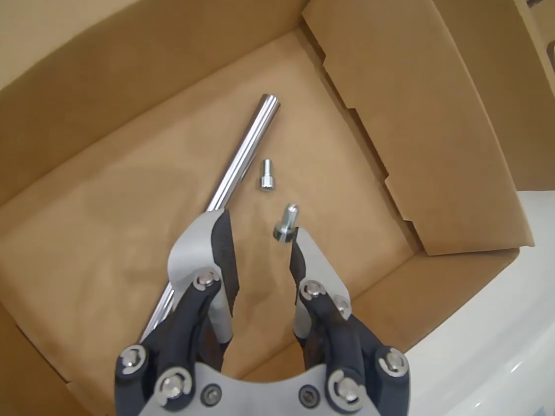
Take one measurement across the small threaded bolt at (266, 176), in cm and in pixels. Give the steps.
True span ≈ 2.3 cm
Opposite edges: (266, 159), (266, 191)
Span in the image = 191 - 159 = 32 px
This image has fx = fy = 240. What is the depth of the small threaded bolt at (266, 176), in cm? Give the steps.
Depth = focal length * true span / span in the image = 240 * 2.3 / 32 = 17.2 cm
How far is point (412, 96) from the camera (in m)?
0.140
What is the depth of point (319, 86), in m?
0.172
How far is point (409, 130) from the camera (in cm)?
15.3
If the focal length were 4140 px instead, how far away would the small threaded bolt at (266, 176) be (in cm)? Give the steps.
Depth = focal length * true span / span in the image = 4140 * 2.3 / 32 = 297.6 cm
